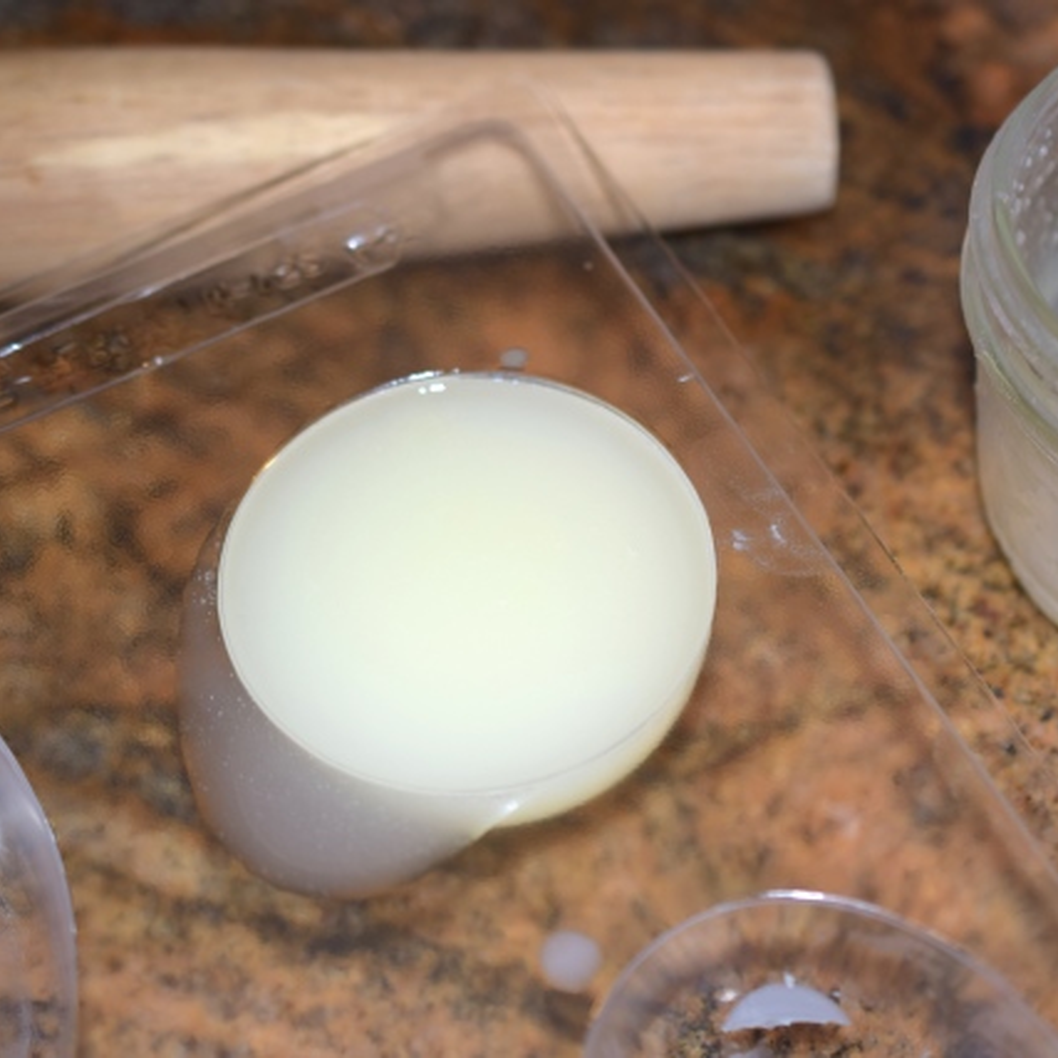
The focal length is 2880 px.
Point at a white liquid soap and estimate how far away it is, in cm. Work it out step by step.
Location: (472, 588)
Opposite edges: (219, 578), (714, 603)
Apparent size = sqrt((714 - 219)**2 + (603 - 578)**2) = 496 px
Physical size ~ 6.2 cm
Depth = focal length * physical size / apparent size = 2880 * 6.2 / 496 = 36.0 cm
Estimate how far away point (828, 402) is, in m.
0.417
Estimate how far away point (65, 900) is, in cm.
35.0
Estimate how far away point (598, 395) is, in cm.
38.2
